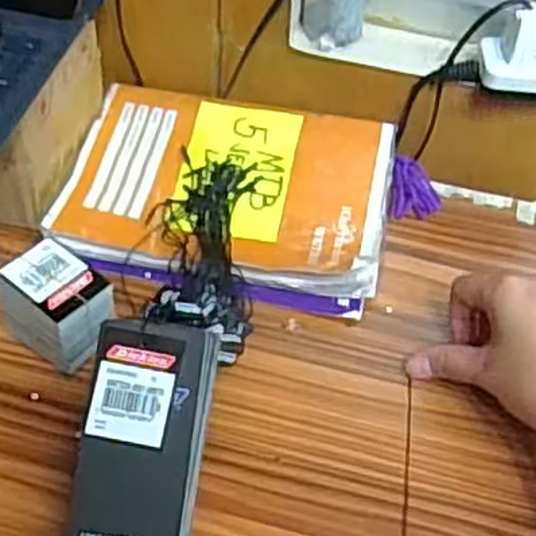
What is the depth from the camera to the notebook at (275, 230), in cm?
54.0
